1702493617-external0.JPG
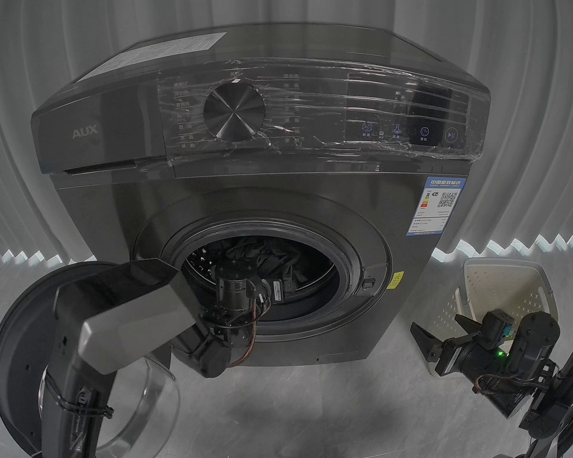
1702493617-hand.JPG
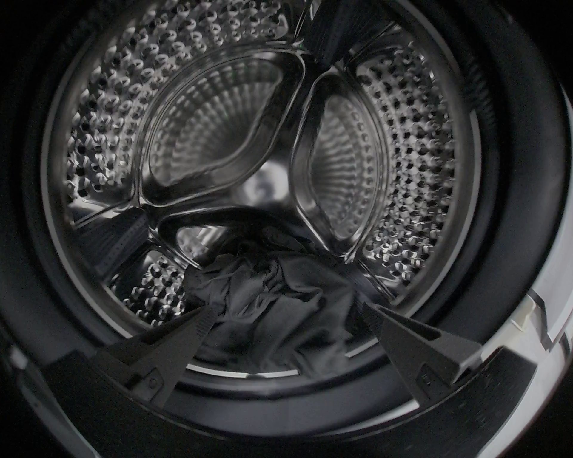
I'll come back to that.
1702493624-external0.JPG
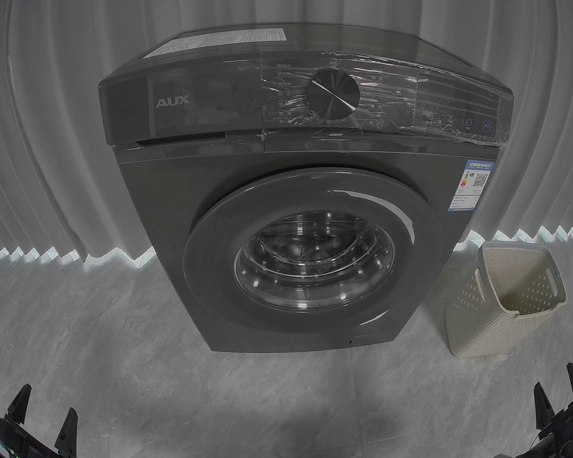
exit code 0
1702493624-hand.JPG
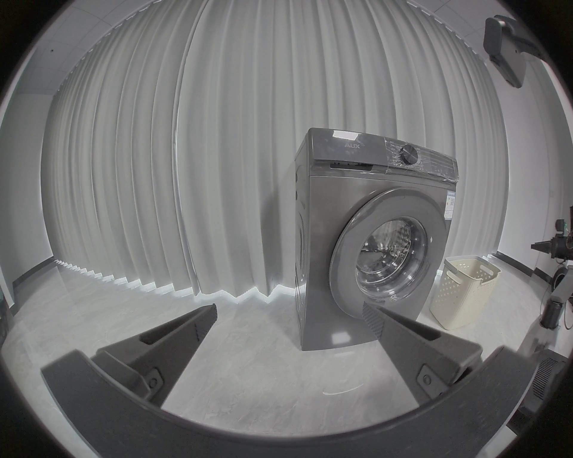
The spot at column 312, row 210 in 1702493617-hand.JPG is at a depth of 10.0in.
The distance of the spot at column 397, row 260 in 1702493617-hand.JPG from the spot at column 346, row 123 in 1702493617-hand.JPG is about 10.9in.
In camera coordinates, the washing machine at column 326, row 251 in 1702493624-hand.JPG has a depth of 17.0in.
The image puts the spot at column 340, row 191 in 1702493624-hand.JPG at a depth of 15.1in.
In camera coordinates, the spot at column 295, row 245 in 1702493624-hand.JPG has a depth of 35.2in.
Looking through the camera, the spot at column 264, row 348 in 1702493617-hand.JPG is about 4.5in away.
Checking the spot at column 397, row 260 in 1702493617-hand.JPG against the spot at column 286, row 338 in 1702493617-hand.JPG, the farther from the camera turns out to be the spot at column 397, row 260 in 1702493617-hand.JPG.
